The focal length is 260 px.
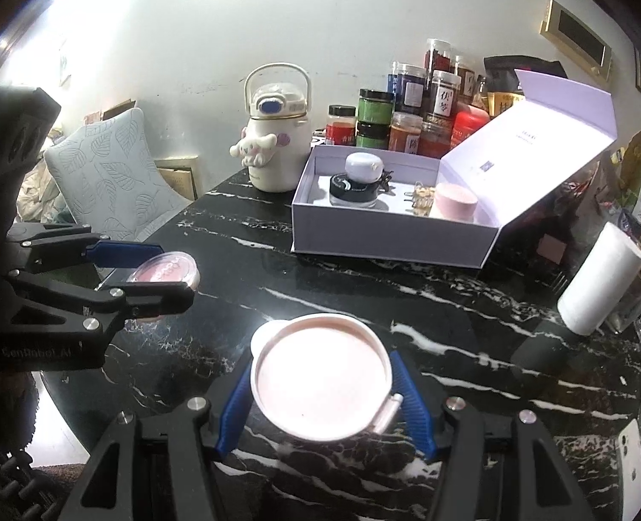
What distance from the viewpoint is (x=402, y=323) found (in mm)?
212

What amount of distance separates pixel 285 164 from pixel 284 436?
32.8 cm

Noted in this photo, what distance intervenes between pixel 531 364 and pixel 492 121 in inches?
15.19

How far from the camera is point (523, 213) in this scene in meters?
0.216

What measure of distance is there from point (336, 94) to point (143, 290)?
678mm

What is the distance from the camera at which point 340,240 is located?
26.7cm

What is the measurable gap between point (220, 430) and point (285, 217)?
295mm

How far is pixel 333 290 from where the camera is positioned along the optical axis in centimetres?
24.1

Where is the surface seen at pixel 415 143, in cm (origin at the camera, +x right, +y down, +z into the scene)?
(18.3, -23.3, 45.2)

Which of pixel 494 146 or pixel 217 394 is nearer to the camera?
pixel 217 394

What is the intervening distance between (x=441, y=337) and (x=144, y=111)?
4.211 feet

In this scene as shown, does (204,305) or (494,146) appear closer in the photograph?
(204,305)

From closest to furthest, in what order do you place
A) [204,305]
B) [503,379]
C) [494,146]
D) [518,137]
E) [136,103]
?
[503,379]
[204,305]
[518,137]
[494,146]
[136,103]

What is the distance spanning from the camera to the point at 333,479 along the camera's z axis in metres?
0.117

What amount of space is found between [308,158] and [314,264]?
0.622 ft

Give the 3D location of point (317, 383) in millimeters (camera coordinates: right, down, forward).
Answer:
(-1, 50, 97)

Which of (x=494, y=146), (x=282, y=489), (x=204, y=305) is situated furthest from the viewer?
(x=494, y=146)

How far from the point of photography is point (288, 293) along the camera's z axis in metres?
0.236

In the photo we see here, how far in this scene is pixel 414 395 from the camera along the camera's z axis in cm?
7.9

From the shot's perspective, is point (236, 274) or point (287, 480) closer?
point (287, 480)

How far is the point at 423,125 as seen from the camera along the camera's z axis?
1.471ft

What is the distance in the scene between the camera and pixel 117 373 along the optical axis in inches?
6.23

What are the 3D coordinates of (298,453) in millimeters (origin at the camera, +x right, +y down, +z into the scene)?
(-14, 120, 131)
